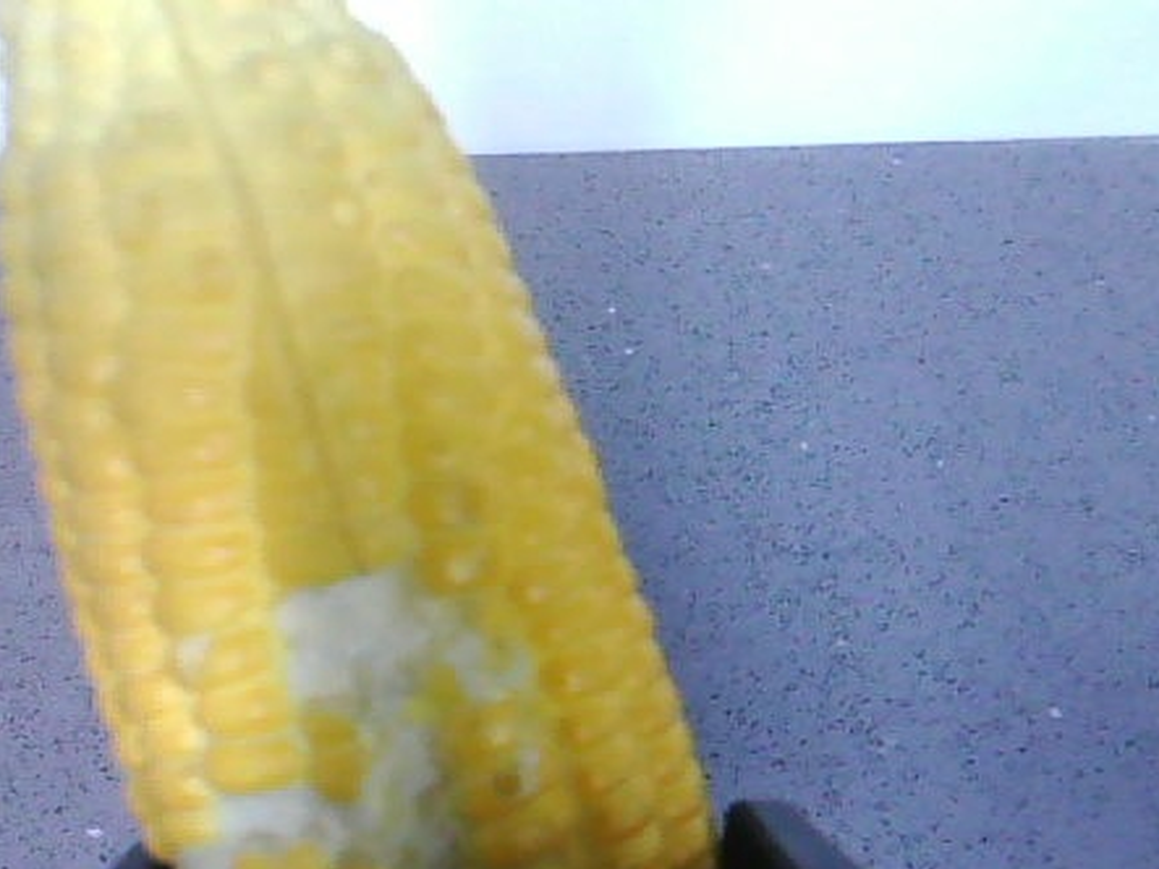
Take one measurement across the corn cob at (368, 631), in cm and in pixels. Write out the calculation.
Actual size ≈ 4.2 cm
Endpoints: (102, 709), (624, 556)
Size in pixels = sqrt((624 - 102)^2 + (709 - 556)^2) = 544 px
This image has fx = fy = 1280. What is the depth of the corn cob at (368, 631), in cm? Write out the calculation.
Distance = focal length * actual size / size in pixels = 1280 * 4.2 / 544 = 9.9 cm
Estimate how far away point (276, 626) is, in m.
0.093
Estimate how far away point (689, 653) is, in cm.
44.3
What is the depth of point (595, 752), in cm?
9.8
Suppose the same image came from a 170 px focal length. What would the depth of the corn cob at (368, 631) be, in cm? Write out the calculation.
Distance = focal length * actual size / size in pixels = 170 * 4.2 / 544 = 1.3 cm
